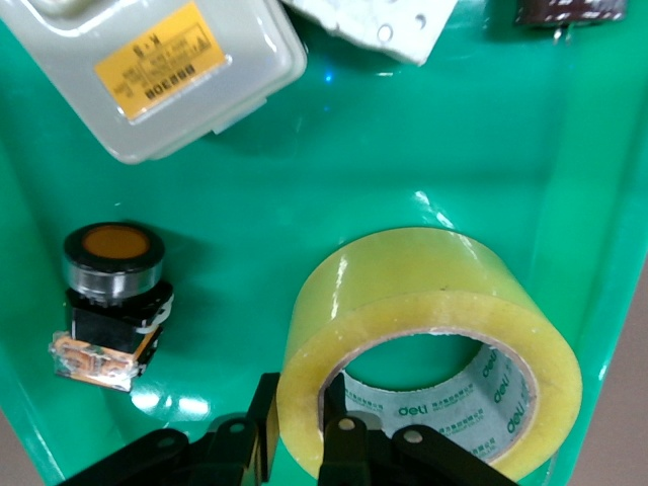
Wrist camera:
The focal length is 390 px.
From the surface at (549, 145), how far is the surface at (490, 20)? -> 5 centimeters.
how far away is the surface at (126, 315) from the camera in this shot -> 15 centimeters.
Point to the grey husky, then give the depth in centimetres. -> I can't see the grey husky here.
Give the pixel coordinates of an orange cap. -> (111, 263)
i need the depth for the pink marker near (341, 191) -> There isn't a pink marker in this view.
Point to the tape. -> (425, 294)
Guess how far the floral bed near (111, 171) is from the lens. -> There isn't a floral bed in this view.
